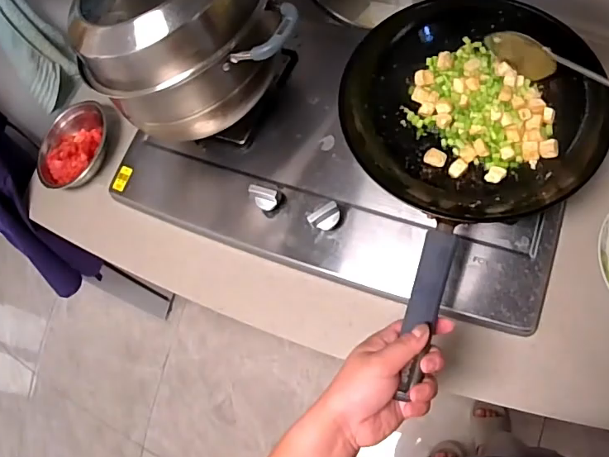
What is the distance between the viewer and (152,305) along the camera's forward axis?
162.3 cm

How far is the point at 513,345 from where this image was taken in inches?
23.51

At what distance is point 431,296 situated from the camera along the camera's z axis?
466mm

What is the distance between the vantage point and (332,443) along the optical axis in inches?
16.02

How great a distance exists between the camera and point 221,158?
823mm

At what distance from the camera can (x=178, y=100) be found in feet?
2.146

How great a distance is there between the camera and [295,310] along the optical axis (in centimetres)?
68.8

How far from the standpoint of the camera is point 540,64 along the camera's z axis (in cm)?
62.9

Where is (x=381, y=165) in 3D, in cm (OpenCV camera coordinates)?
(8.5, -7.1, 56.3)

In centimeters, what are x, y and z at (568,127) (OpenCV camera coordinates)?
(34.4, -13.7, 59.9)

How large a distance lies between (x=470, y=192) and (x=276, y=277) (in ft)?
0.963

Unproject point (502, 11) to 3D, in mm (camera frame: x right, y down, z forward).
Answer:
(257, -306, 622)

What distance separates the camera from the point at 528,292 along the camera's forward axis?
0.596 meters
